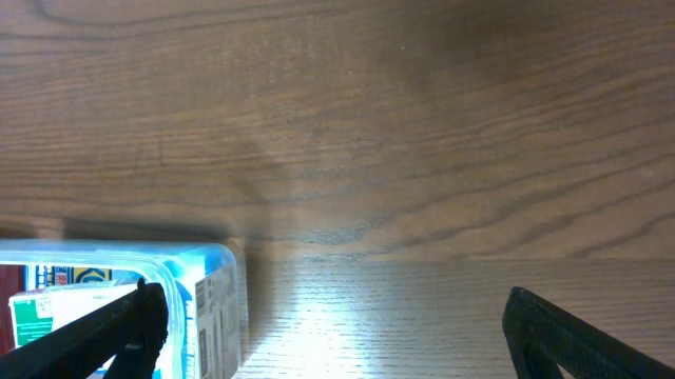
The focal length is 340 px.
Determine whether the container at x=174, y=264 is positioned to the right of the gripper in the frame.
no
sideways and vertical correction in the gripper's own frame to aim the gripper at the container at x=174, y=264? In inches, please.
left by 4.1 in and down by 2.6 in
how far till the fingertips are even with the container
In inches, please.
4.2 in
